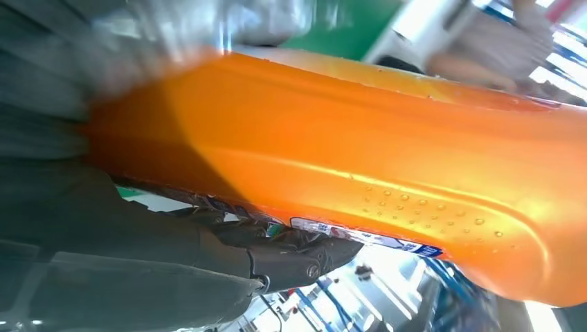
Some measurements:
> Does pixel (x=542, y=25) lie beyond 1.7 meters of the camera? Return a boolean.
false
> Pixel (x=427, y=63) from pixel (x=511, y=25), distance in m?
0.330
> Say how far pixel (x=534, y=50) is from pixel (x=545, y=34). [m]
0.061
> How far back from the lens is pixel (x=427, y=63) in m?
1.062
